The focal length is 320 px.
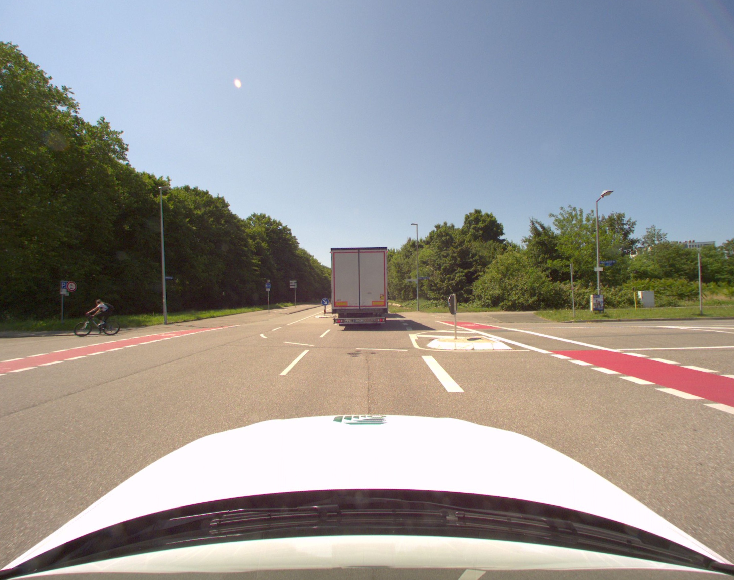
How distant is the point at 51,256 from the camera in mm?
24344

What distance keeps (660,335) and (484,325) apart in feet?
21.8

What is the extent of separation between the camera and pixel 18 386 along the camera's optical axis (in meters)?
5.79

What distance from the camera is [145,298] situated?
30.6 metres

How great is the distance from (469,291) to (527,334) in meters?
20.1

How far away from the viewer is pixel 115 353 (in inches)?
373

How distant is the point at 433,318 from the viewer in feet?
72.8

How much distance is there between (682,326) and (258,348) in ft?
51.5

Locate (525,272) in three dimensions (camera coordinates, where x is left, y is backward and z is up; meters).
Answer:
(-13.26, -27.86, 1.47)

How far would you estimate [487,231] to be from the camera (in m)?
40.4

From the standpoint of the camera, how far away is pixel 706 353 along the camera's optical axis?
7598mm

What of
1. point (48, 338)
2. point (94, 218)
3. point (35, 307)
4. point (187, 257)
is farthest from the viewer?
point (187, 257)

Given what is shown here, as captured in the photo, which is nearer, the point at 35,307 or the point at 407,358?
the point at 407,358

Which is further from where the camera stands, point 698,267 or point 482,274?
point 698,267

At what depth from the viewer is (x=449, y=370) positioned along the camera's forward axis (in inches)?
259

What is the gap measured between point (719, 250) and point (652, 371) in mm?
101381

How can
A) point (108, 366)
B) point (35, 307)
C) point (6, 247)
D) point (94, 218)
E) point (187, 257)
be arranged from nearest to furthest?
point (108, 366) → point (6, 247) → point (35, 307) → point (94, 218) → point (187, 257)

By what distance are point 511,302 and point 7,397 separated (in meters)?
26.2

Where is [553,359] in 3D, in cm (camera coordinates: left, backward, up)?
(-407, -726, -151)

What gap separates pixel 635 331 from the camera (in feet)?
38.0

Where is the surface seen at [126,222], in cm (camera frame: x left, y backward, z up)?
(2660, -3480, 732)

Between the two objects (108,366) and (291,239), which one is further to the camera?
(291,239)

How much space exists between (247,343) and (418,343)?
5.74 meters
